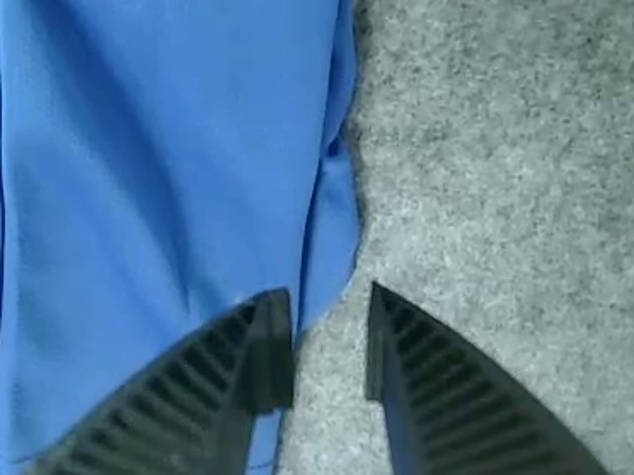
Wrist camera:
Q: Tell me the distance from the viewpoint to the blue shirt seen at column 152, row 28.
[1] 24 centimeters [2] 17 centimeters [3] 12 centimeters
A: 2
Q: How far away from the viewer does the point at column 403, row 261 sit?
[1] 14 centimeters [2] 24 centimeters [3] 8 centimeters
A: 2
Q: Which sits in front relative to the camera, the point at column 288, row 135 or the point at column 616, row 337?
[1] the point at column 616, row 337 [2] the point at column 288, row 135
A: 2
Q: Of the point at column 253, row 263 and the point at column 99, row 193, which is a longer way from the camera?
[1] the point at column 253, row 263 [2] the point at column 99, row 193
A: 1
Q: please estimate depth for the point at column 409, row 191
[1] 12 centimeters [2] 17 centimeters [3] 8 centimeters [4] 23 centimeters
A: 4
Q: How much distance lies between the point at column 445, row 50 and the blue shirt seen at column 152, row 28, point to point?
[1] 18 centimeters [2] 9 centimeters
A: 2
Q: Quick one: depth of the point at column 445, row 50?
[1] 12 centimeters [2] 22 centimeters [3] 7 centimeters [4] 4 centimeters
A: 2
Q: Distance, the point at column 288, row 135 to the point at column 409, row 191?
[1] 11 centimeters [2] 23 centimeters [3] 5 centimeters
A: 3
